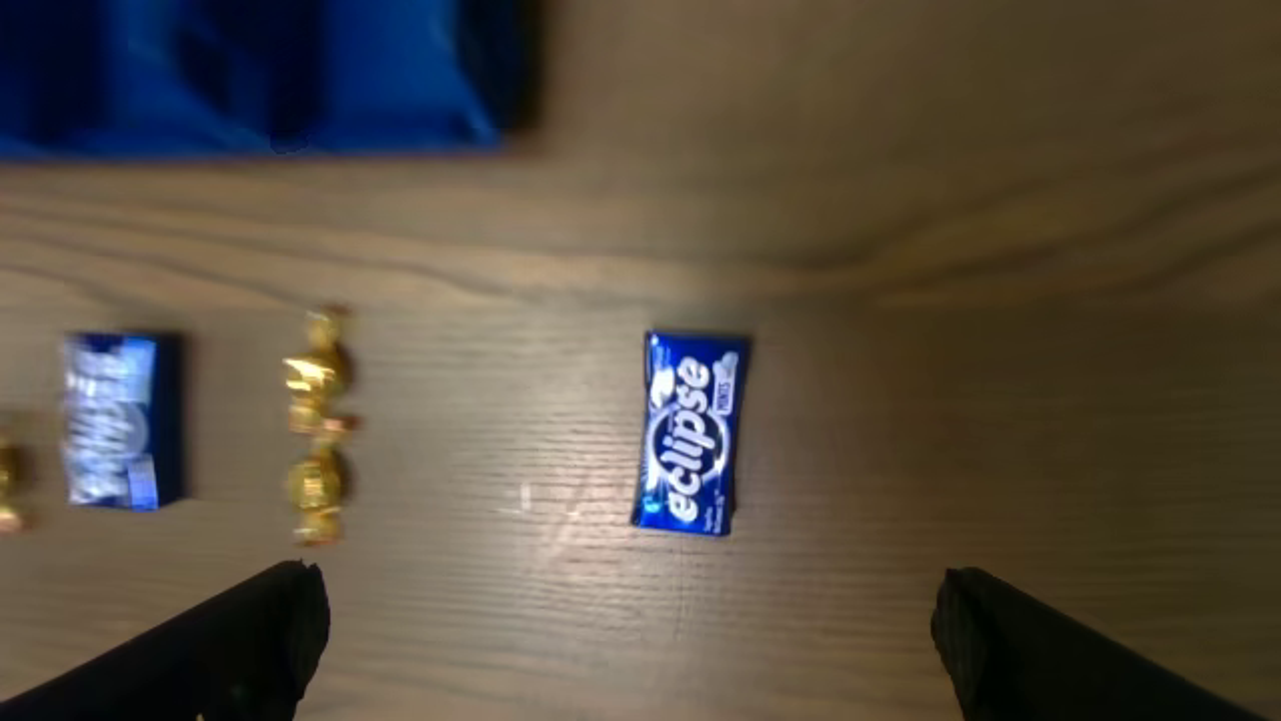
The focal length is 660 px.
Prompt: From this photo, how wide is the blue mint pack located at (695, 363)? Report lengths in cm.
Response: About 3.3 centimetres across.

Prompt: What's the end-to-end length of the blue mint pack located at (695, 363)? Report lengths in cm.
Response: It's 7.5 centimetres long.

